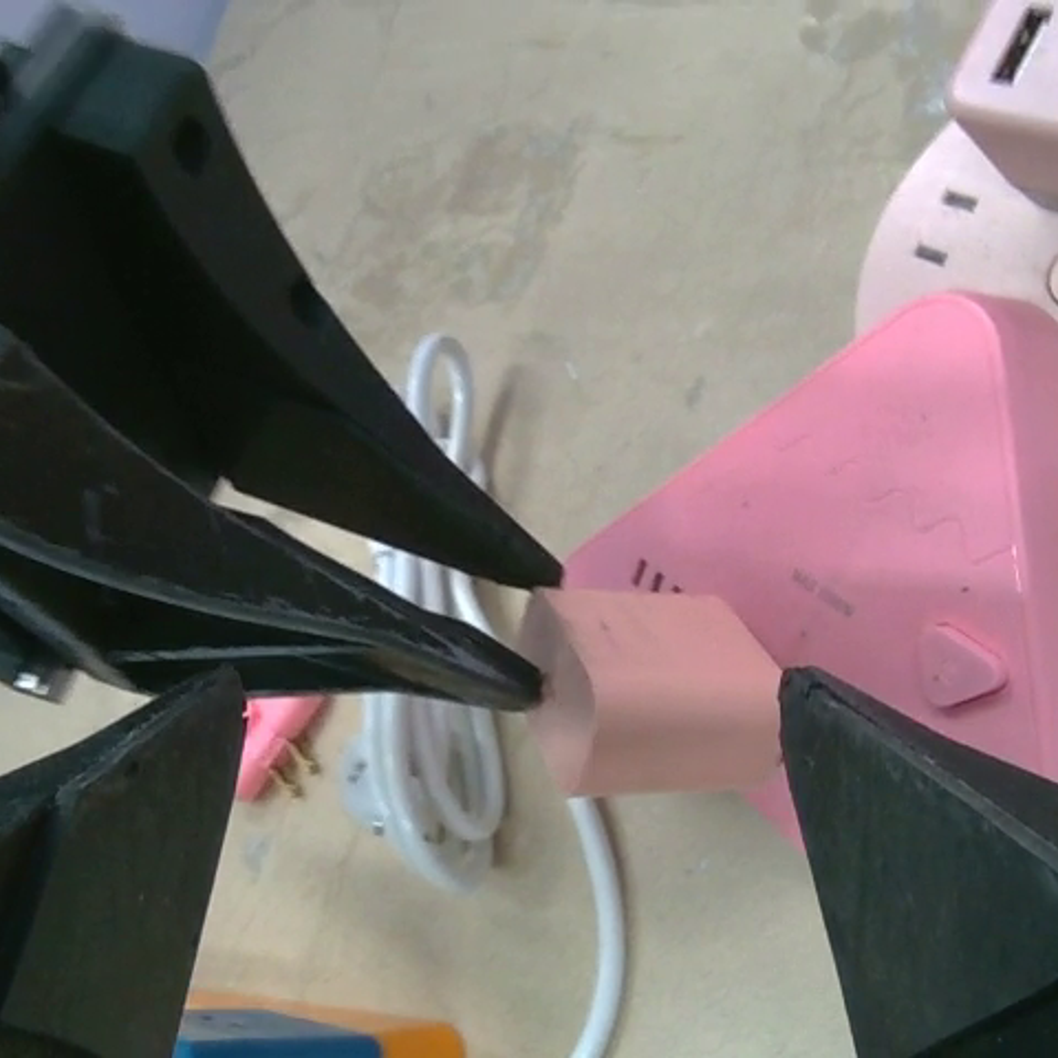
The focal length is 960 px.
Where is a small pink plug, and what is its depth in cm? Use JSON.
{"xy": [653, 721], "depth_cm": 17.2}
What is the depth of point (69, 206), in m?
0.13
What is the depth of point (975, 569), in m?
0.17
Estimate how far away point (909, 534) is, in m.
0.18
